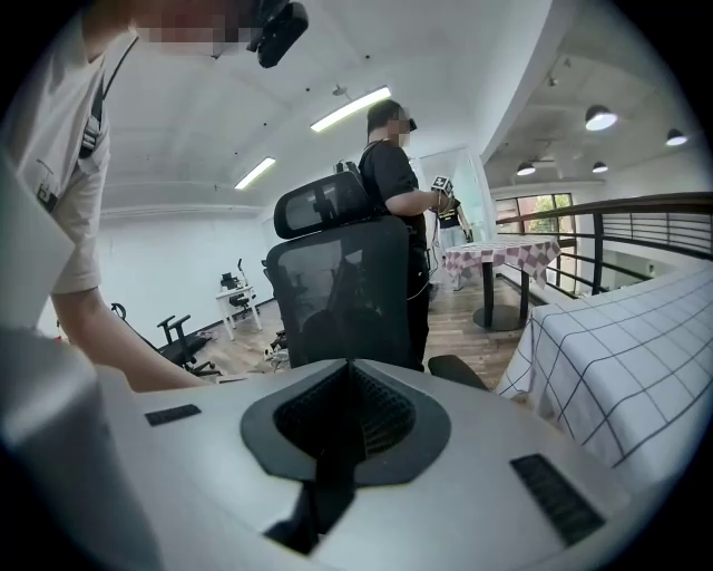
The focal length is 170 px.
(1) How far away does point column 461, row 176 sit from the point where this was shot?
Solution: 2.36 m
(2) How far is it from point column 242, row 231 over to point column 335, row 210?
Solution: 4.87 m
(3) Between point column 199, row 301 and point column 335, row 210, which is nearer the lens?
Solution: Point column 335, row 210
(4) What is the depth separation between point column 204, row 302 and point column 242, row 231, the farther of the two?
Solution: 0.97 m
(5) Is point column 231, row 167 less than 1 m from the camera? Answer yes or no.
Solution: No
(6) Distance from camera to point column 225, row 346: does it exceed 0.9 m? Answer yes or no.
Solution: Yes
